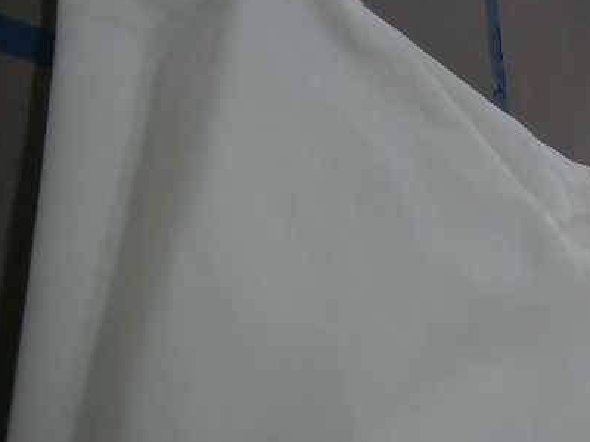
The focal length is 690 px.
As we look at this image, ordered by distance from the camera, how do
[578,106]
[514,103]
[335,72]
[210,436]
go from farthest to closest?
[578,106] → [514,103] → [335,72] → [210,436]

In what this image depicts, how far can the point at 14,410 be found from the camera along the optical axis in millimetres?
159

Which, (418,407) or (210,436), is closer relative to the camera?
(210,436)

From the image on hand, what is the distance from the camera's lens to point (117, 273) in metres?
0.180

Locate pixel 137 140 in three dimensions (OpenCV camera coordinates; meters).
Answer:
(-0.042, -0.021, 0.192)

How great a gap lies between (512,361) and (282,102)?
13.4cm

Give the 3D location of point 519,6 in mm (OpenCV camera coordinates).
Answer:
(117, -111, 355)

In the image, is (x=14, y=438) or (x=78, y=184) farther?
(x=78, y=184)

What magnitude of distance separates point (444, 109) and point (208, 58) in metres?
0.100

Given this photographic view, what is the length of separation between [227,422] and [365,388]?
4.9 cm

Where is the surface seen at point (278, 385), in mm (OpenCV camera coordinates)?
(-5, 47, 195)

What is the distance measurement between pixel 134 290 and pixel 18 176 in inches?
1.54

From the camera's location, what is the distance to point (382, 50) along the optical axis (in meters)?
0.254

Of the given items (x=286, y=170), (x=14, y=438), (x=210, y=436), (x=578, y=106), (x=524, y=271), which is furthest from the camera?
(x=578, y=106)

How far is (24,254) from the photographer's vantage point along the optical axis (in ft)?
0.562

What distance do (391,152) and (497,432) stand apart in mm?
111

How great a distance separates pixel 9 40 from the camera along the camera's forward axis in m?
0.183

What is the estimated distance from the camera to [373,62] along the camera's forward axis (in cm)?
25.1

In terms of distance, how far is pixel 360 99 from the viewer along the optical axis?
24.4cm

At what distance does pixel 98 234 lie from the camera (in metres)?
0.180

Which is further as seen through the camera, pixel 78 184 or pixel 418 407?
pixel 418 407

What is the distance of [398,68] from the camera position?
0.842 ft

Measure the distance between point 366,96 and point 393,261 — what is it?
0.060 meters
